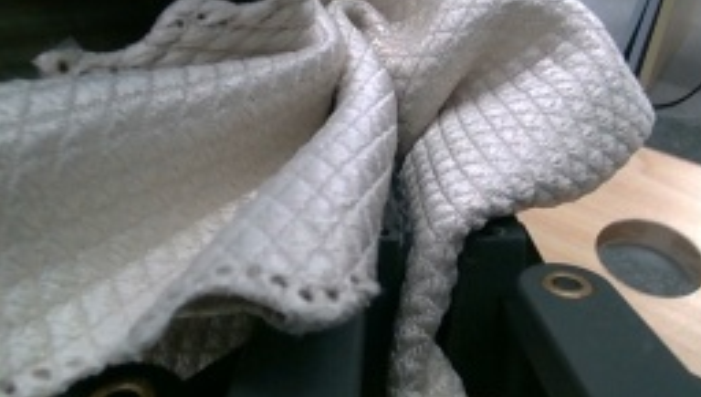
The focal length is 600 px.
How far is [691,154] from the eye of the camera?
133.0cm

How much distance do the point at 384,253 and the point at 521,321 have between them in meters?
0.020

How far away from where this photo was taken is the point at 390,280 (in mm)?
82

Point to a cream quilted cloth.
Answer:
(231, 149)

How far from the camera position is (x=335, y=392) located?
0.189ft

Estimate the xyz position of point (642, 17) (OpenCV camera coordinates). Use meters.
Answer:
(0.721, -0.447, 1.432)

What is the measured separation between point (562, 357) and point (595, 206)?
0.896 ft

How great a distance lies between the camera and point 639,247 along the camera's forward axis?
0.955 feet

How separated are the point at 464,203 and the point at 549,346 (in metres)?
0.023

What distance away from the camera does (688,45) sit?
56.37 inches

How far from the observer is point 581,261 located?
0.285 meters

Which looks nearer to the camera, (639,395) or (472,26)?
(639,395)

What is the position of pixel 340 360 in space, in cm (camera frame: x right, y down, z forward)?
(-0.1, 1.7, 6.2)

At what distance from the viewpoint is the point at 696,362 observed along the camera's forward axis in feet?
0.799

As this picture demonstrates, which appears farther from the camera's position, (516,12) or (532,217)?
(532,217)

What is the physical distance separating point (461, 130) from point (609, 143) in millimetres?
21

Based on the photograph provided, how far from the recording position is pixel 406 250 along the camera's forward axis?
0.274 feet

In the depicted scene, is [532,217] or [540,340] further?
[532,217]
